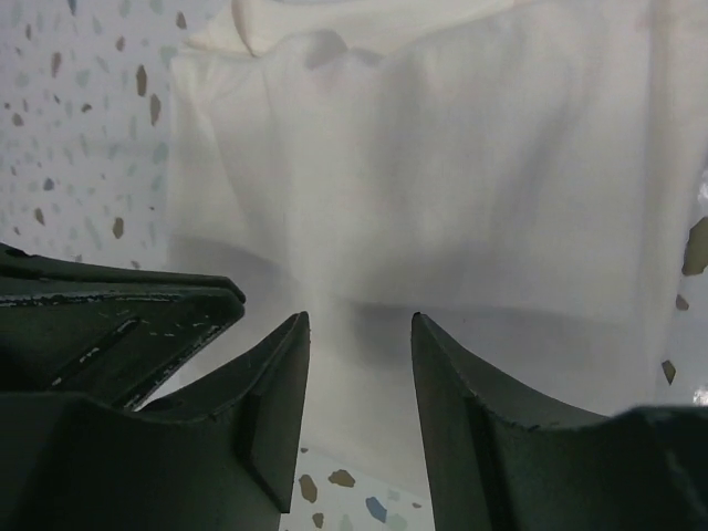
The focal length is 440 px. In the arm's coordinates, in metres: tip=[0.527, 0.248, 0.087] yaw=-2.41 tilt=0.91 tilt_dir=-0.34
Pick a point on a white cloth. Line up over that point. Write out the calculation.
White cloth: at (352, 193)
Where the gripper would land: (409, 306)
Gap right in the picture ≈ -0.019 m
Gap up in the picture ≈ 0.046 m
Picture right, in the arm's axes = (cos(yaw), sin(yaw)) = (cos(-2.41), sin(-2.41)) = (-0.744, -0.668)
Picture up, in the arm's axes = (-sin(yaw), cos(yaw)) = (0.668, -0.744)
Move = gap right × picture right + gap up × picture up = -0.019 × (-0.744, -0.668) + 0.046 × (0.668, -0.744) = (0.045, -0.022) m
New position = tip + move = (0.527, 0.248) + (0.045, -0.022) = (0.572, 0.226) m
Distance to move = √(0.045² + (-0.022)²) = 0.050 m
Lined up before the move (within 0.02 m)? 0.050 ≥ 0.02, so no
